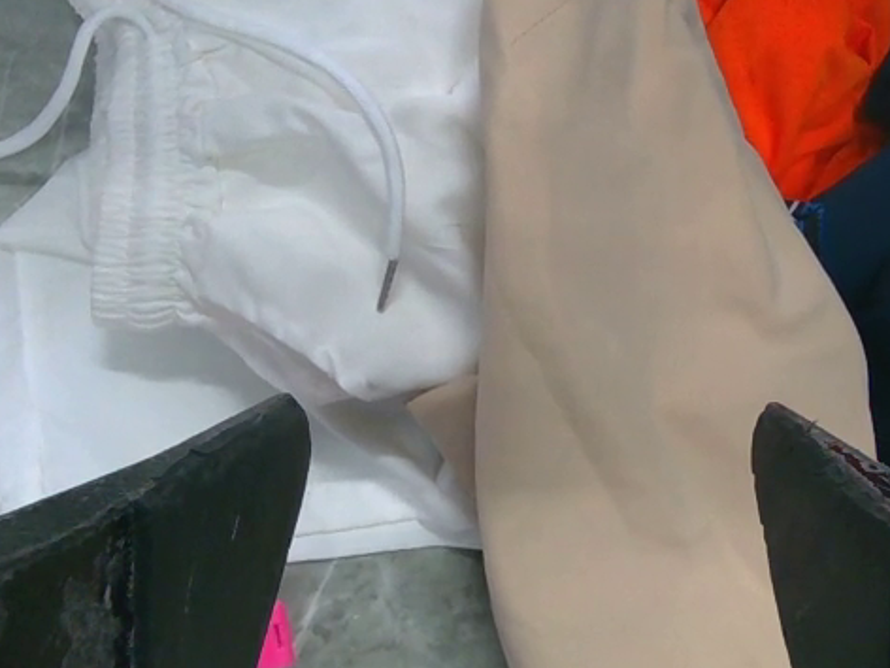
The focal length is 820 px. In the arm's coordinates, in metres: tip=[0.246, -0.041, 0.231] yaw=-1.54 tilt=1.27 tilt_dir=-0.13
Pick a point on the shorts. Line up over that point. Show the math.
Shorts: at (651, 350)
Going straight down, the gripper lands at: (297, 517)
Error right in the picture ≈ 0.103 m
Error up in the picture ≈ 0.059 m
Picture right, in the arm's axes = (cos(yaw), sin(yaw)) = (cos(-1.54), sin(-1.54)) = (0.031, -1.000)
Picture up, in the arm's axes = (-sin(yaw), cos(yaw)) = (1.000, 0.031)
Move = error right × picture right + error up × picture up = 0.103 × (0.031, -1.000) + 0.059 × (1.000, 0.031) = (0.062, -0.101) m
New position = tip + move = (0.246, -0.041) + (0.062, -0.101) = (0.308, -0.142) m
Distance to move = √(0.062² + (-0.101)²) = 0.119 m
Lined up before moving (within 0.02 m)? 0.119 ≥ 0.02, so no
